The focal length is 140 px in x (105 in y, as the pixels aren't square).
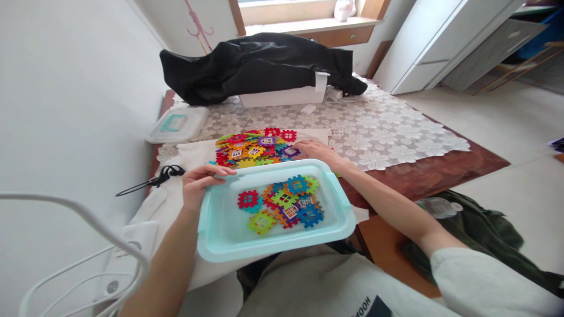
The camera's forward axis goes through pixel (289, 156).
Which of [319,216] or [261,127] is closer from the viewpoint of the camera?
[319,216]

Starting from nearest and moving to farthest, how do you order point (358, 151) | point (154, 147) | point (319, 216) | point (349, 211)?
point (349, 211) → point (319, 216) → point (358, 151) → point (154, 147)

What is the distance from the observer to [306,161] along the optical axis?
283mm

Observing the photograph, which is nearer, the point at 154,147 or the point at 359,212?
the point at 359,212

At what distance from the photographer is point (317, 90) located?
0.492 metres

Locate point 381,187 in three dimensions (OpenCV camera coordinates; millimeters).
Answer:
(201, 91, 304)

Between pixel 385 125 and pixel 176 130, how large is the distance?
78.2 centimetres

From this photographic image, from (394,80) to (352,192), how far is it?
228.9cm

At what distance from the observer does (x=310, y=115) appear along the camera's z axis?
0.562 meters

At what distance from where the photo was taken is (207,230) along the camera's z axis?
21.9cm

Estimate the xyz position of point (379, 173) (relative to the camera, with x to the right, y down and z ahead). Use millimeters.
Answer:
(259, 68, 401)

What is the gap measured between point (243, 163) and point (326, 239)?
289mm

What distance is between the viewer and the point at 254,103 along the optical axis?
568 mm

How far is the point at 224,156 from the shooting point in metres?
0.419

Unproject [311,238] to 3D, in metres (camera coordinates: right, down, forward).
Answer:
(0.032, 0.157, 0.200)

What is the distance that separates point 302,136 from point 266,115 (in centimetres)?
21.1

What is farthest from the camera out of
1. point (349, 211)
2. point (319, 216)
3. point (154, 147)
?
point (154, 147)

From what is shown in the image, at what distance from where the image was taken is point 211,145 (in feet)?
1.441

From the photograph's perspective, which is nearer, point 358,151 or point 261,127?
point 358,151

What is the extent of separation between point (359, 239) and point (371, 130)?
22.47 inches

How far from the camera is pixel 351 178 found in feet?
1.059

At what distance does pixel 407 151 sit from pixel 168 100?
1014 millimetres

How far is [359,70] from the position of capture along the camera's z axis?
6.607ft
